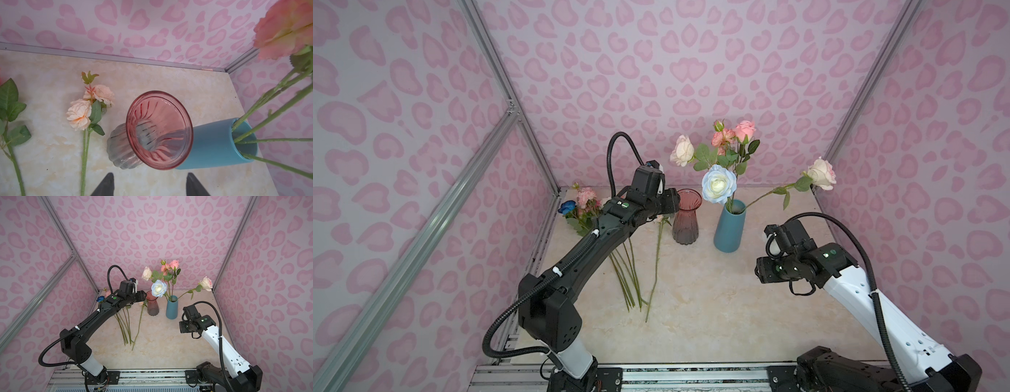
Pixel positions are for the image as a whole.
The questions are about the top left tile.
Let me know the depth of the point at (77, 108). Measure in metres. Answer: 0.288 metres
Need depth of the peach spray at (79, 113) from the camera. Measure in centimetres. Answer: 28.8 centimetres
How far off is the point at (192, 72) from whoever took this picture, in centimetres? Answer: 59.5 centimetres
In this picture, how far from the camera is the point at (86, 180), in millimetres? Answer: 286 millimetres
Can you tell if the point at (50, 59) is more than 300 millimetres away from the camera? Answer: Yes
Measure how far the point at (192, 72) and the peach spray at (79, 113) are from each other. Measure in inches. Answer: 18.5 inches
